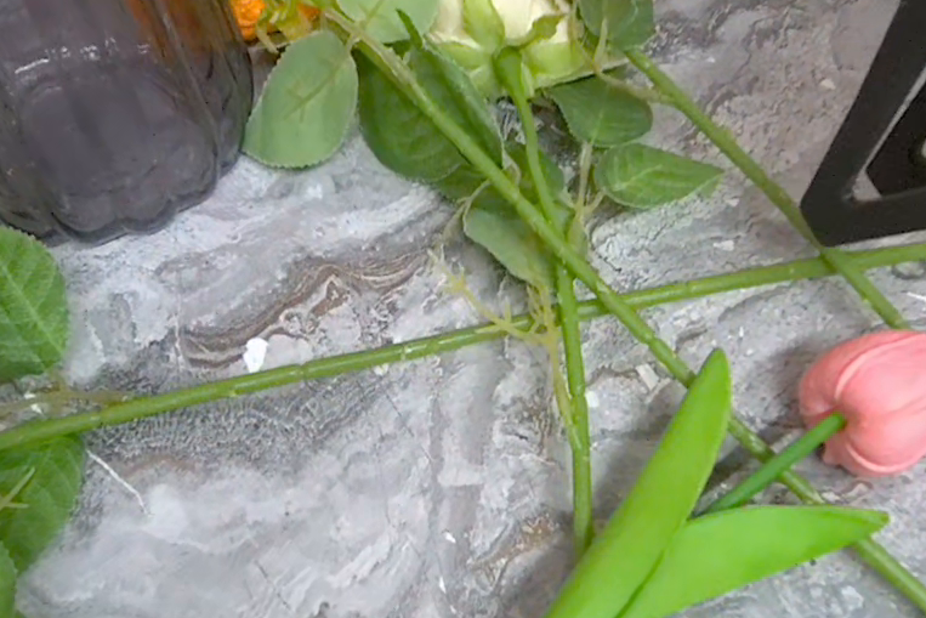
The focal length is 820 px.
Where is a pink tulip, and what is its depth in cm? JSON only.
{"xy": [887, 380], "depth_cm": 21.0}
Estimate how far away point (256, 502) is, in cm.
21.9
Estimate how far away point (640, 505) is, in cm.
19.7
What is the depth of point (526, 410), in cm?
23.7
